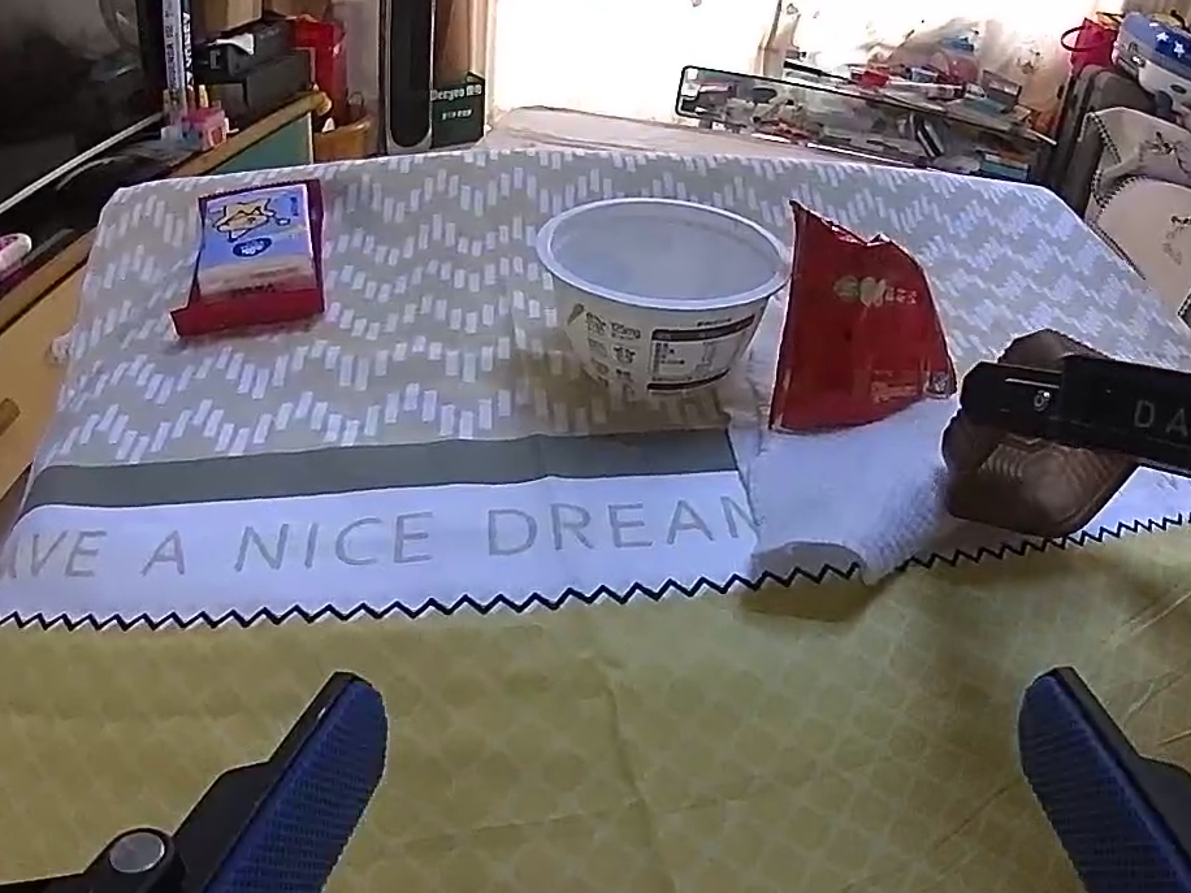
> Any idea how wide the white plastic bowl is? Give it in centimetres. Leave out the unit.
7.1
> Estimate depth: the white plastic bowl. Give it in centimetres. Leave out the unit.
32.1
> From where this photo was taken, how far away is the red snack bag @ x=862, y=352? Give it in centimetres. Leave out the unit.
28.9
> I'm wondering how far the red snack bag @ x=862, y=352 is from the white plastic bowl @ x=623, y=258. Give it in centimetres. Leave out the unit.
10.6
